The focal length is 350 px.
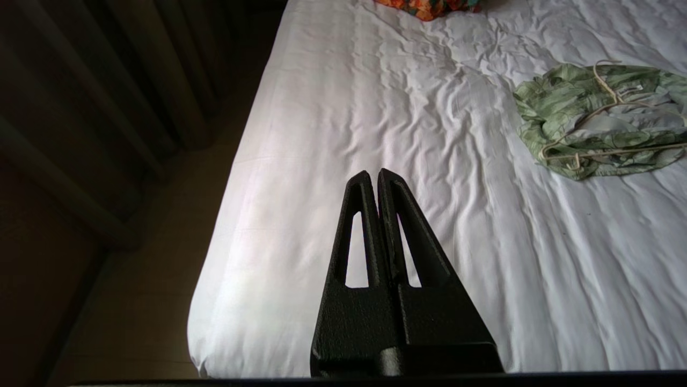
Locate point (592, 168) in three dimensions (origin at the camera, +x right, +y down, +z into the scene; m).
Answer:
(0.464, -0.053, 0.631)

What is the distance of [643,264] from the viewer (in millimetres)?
532

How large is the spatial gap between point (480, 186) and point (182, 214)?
0.941 m

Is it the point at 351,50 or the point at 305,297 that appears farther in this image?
the point at 351,50

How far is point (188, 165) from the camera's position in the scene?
129.1 cm

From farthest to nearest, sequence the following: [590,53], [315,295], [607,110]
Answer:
[590,53] → [607,110] → [315,295]

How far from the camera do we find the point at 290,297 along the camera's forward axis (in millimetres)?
537

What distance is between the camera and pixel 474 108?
0.747 meters

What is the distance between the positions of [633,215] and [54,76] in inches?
46.39

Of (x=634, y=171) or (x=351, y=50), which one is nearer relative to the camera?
(x=634, y=171)

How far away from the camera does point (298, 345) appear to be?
1.638ft

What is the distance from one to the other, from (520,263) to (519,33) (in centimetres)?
67.1

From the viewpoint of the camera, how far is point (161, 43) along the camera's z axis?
102.5 cm

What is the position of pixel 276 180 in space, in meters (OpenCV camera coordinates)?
(-0.125, -0.033, 0.668)

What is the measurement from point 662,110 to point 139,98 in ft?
4.337

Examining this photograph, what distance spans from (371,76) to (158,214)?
834mm

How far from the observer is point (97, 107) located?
88.5 centimetres

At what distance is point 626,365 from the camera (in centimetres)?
45.6

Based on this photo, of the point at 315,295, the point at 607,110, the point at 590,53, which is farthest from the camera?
the point at 590,53

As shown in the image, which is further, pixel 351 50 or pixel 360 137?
pixel 351 50

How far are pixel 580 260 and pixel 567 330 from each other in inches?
4.75

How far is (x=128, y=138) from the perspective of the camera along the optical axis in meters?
0.991

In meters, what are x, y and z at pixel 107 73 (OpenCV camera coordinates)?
(-0.632, -0.335, 0.929)
